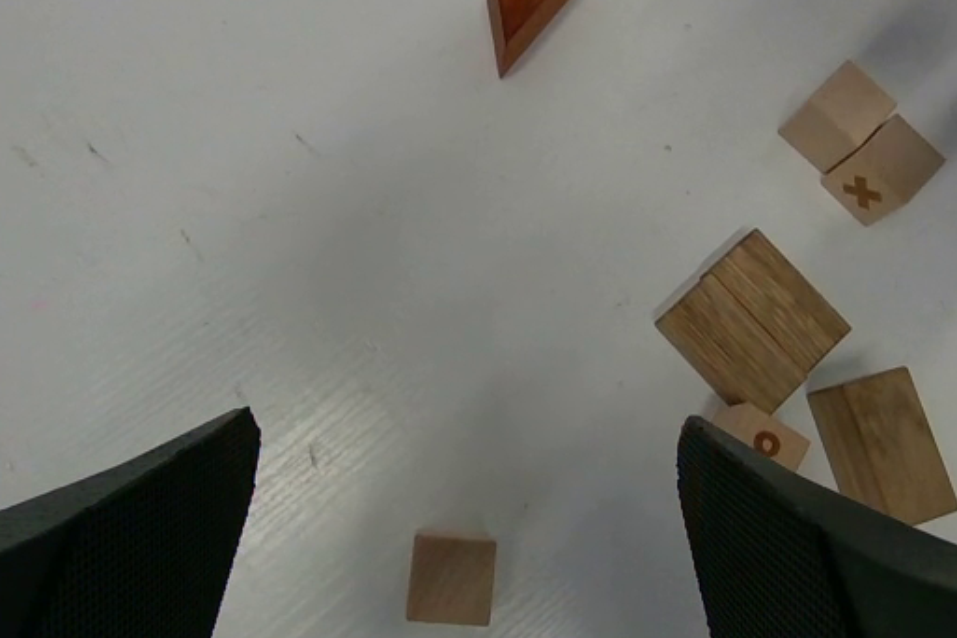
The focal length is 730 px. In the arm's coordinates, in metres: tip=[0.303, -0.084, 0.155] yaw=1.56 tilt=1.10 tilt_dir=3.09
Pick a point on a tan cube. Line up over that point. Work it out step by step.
Tan cube: at (877, 180)
Spot straight below the gripper: (450, 464)
Offset right in the image ~ 0.178 m
Offset up in the image ~ 0.120 m
Image right, in the arm's axes = (cos(yaw), sin(yaw)) = (cos(1.56), sin(1.56)) = (0.011, 1.000)
Image up, in the arm's axes = (-sin(yaw), cos(yaw)) = (-1.000, 0.011)
Move = offset right * image right + offset up * image up = 0.178 * (0.011, 1.000) + 0.120 * (-1.000, 0.011) = (-0.118, 0.179) m
New position = tip + move = (0.303, -0.084) + (-0.118, 0.179) = (0.185, 0.095) m
Length of the move = sqrt((-0.118)**2 + 0.179**2) = 0.214 m
Already lined up (within 0.02 m)? 0.214 >= 0.02, so no
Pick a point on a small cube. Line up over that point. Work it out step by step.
Small cube: at (450, 590)
Spot straight below the gripper: (450, 464)
Offset right in the image ~ 0.000 m
Offset up in the image ~ -0.046 m
Image right, in the arm's axes = (cos(yaw), sin(yaw)) = (cos(1.56), sin(1.56)) = (0.011, 1.000)
Image up, in the arm's axes = (-sin(yaw), cos(yaw)) = (-1.000, 0.011)
Move = offset right * image right + offset up * image up = 0.000 * (0.011, 1.000) + (-0.046) * (-1.000, 0.011) = (0.046, -0.001) m
New position = tip + move = (0.303, -0.084) + (0.046, -0.001) = (0.349, -0.085) m
Length of the move = sqrt(0.046**2 + (-0.001)**2) = 0.046 m
Already lined up (within 0.02 m)? 0.046 >= 0.02, so no
